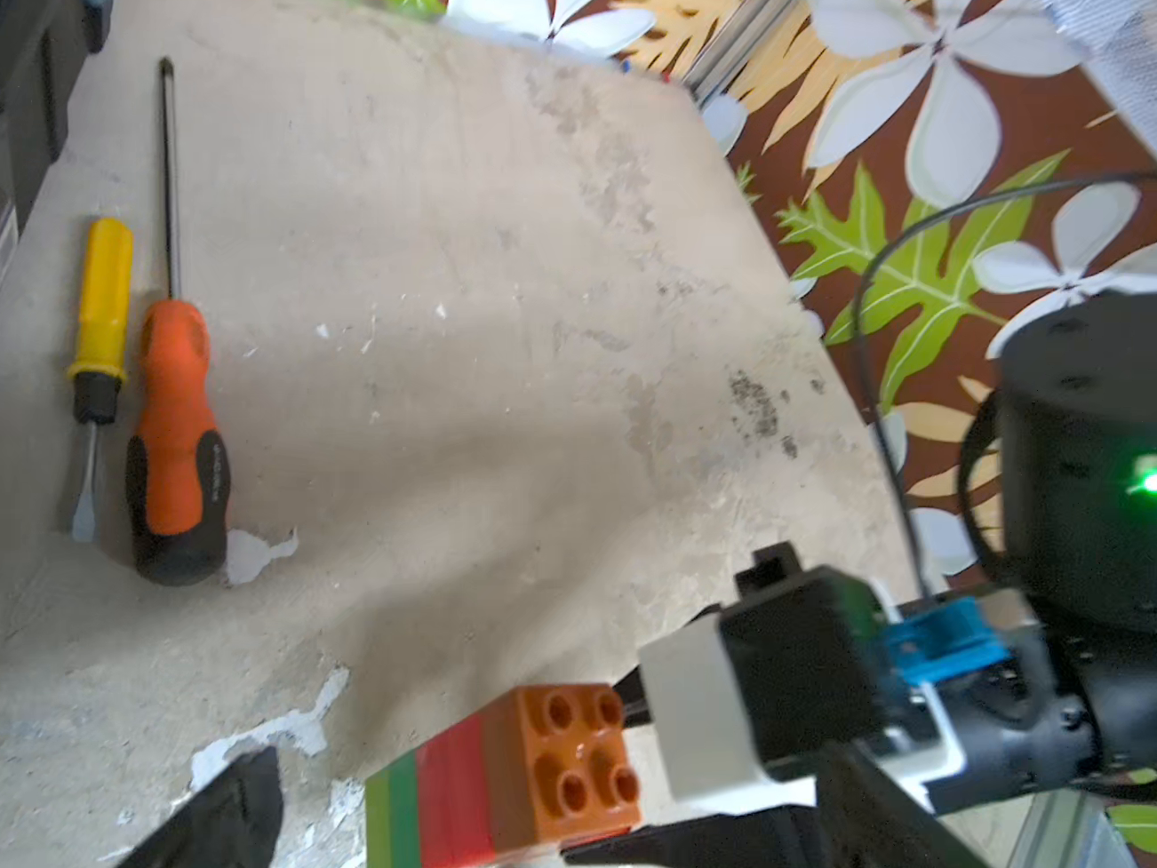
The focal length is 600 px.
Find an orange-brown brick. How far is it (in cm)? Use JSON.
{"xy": [559, 777], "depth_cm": 13.7}
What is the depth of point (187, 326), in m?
0.243
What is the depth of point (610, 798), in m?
0.139
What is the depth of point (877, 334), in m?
0.627
